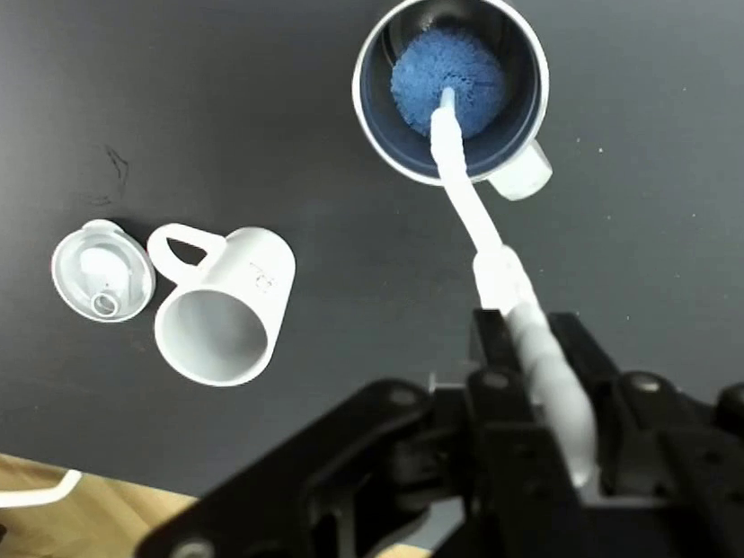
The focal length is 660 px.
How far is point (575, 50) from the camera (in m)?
0.490
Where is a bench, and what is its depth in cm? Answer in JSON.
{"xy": [730, 224], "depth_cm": 55.1}
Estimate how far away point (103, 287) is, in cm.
58.2
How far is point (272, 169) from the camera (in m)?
0.541
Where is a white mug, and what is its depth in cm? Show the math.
Position in the image: (266, 291)
Endpoints: (160, 304), (285, 308)
Size in the image = √((285 - 160)² + (308 - 304)²) = 125 px
Actual size ≈ 8.8 cm
Depth = focal length × actual size / size in the image = 660 × 8.8 / 125 = 46.5 cm
